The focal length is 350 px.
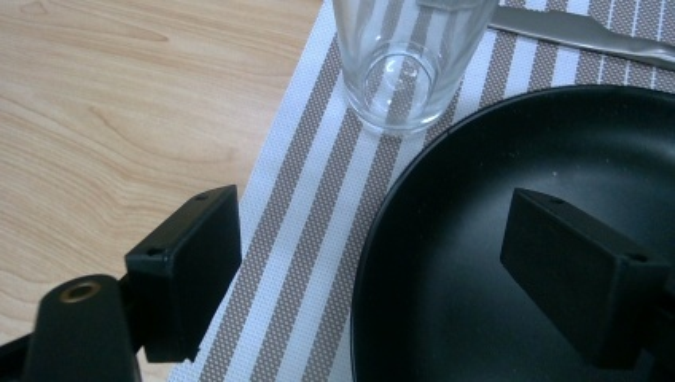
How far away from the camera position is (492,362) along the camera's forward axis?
147 millimetres

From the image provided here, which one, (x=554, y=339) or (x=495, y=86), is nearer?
(x=554, y=339)

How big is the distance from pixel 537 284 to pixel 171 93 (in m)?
0.21

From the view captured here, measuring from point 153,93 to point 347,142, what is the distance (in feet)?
0.40

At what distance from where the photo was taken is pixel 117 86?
0.687 feet

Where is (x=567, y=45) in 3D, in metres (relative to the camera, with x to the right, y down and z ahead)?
(0.128, -0.081, 0.189)

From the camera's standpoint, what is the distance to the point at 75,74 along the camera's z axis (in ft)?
0.70

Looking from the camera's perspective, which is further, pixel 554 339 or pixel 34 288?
pixel 34 288

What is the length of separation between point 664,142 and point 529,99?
0.06 meters

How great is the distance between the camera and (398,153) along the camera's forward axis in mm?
182

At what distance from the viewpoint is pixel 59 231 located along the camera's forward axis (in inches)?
7.32

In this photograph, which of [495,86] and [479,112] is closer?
[479,112]

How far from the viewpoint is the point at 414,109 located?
15.5cm

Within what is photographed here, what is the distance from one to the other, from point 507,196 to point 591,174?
40 millimetres

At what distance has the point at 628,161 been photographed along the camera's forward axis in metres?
0.16

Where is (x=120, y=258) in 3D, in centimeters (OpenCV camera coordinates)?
(-11.2, 3.5, 17.9)

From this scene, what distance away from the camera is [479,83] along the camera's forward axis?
189 mm
